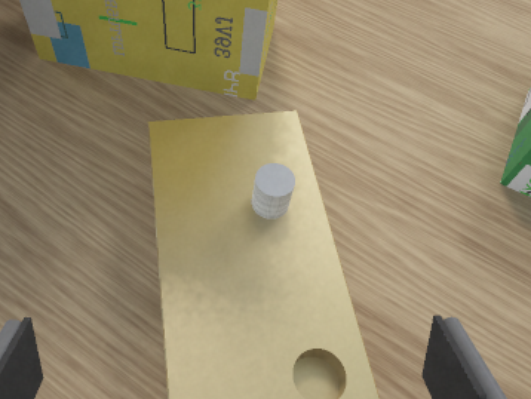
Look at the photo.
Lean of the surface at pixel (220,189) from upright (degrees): 90
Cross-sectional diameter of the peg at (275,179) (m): 0.014
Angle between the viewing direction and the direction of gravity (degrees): 33
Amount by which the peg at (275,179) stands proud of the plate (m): 0.015
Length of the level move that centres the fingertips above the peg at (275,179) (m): 0.071
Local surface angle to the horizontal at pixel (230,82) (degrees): 90
